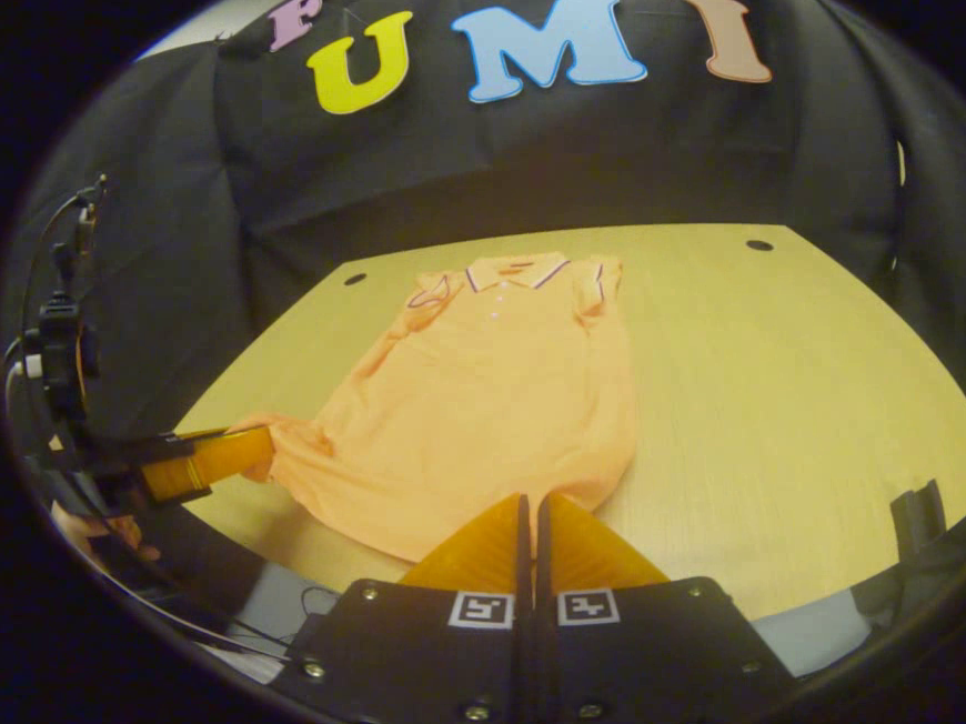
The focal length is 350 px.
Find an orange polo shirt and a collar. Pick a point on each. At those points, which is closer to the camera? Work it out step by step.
Orange polo shirt: pixel (481, 408), depth ≈ 33.4 cm
Collar: pixel (531, 269), depth ≈ 55.4 cm
Compare the depths: 33.4 < 55.4
Closer: orange polo shirt
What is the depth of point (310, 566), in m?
0.20
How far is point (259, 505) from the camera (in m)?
0.25
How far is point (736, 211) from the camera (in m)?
0.62
